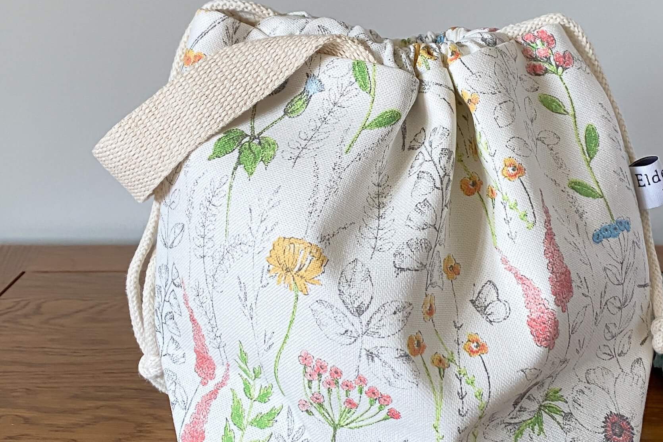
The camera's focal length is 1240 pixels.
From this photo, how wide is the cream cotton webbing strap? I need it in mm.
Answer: About 29 millimetres across.
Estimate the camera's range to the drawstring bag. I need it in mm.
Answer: Depth: 518 millimetres.
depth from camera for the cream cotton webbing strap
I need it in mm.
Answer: 538 millimetres.
